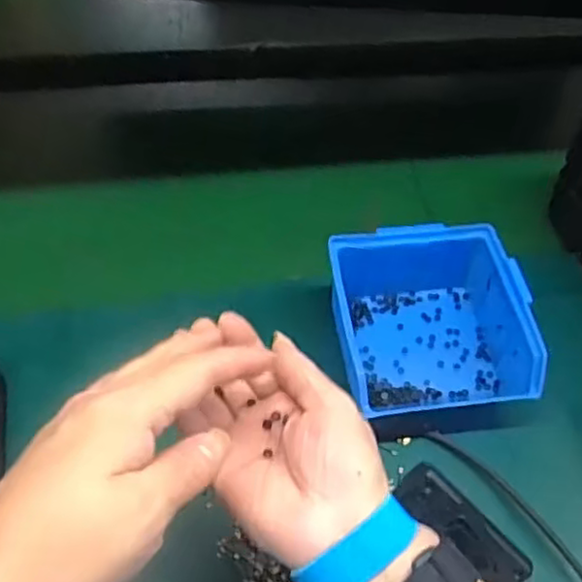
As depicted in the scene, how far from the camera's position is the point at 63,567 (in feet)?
0.663

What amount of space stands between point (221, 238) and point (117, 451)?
39.5cm

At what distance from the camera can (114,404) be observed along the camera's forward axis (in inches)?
9.16

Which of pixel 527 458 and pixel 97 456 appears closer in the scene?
pixel 97 456

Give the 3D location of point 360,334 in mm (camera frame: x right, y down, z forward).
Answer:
(51, 33, 506)

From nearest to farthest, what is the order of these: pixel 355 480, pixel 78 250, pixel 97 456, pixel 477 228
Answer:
1. pixel 97 456
2. pixel 355 480
3. pixel 477 228
4. pixel 78 250

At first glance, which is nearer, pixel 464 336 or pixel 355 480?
pixel 355 480

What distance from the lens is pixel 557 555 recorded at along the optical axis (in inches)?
15.91

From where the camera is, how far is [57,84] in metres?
0.778

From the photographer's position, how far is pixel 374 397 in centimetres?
48.1

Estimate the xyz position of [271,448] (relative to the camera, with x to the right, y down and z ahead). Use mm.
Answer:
(-9, 72, 308)

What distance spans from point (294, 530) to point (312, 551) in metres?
0.012

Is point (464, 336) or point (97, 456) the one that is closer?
point (97, 456)

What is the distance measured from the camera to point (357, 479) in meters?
0.273

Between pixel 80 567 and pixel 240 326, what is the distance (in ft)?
0.461

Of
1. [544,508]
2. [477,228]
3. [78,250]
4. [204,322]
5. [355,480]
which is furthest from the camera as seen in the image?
[78,250]

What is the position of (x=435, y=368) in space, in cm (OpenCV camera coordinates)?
(10.4, 5.6, 49.2)

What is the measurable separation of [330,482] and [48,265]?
1.205 feet

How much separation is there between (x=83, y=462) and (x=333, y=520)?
104 millimetres

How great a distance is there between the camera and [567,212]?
57.8 cm

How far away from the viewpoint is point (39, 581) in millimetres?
200

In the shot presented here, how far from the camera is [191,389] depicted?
0.246 metres

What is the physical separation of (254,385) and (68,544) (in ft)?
0.454
